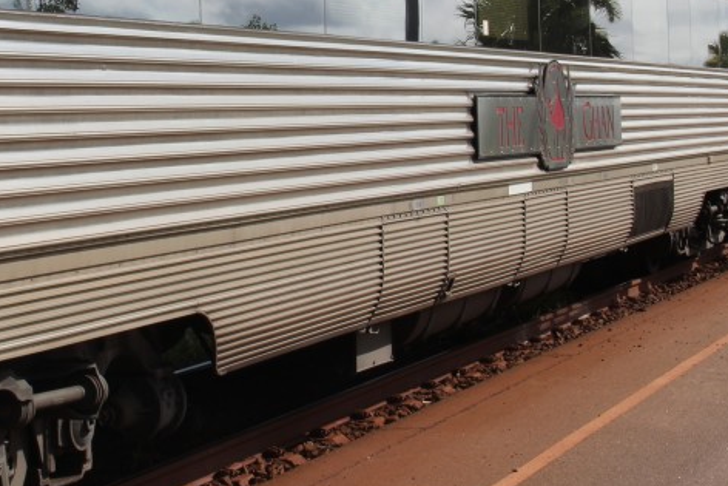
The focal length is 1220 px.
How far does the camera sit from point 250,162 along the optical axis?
17.8ft

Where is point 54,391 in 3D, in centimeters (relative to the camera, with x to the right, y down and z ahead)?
(-119, 58, 467)

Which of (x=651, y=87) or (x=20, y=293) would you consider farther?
(x=651, y=87)

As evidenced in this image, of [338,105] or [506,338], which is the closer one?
[338,105]

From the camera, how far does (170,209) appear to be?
4.92 metres

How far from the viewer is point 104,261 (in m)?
4.59

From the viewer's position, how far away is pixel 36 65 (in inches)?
167

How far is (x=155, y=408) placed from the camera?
5365 millimetres

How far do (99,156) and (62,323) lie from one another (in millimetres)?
641

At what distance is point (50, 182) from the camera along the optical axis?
4298 mm

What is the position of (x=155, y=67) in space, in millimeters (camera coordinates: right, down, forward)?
(-845, -711, 4858)

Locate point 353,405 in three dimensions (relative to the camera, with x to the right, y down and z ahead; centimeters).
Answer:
(-7, 96, 740)

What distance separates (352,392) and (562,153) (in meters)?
2.28

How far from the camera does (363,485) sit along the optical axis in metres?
5.91

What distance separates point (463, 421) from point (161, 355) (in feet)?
7.04

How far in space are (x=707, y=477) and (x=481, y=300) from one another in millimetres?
2779

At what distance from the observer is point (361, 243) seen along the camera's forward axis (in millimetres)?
6334

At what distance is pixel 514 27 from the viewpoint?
317 inches

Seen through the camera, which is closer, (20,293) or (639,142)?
(20,293)

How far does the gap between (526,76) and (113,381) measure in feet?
12.8

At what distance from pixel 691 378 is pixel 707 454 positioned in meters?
1.66

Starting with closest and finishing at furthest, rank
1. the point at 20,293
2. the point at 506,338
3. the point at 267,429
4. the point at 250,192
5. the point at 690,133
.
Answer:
the point at 20,293
the point at 250,192
the point at 267,429
the point at 506,338
the point at 690,133

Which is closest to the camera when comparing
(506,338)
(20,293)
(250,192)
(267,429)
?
(20,293)
